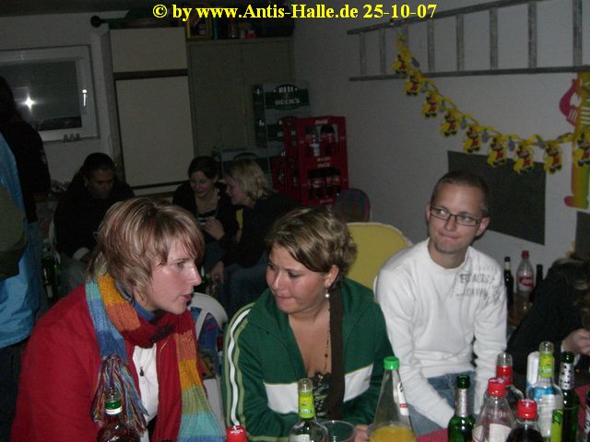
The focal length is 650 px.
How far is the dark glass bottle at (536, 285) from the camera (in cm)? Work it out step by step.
Endpoints: (539, 264), (531, 302)
Physical size ≈ 19.0 cm
Size in pixels = √((539 - 531)² + (302 - 264)²) = 39 px
Depth = focal length × physical size / size in pixels = 650 × 19.0 / 39 = 316.7 cm
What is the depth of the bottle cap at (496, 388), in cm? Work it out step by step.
Endpoints: (486, 390), (506, 390)
Physical size ≈ 3.4 cm
Size in pixels = 506 - 486 = 20 px
Depth = focal length × physical size / size in pixels = 650 × 3.4 / 20 = 110.5 cm
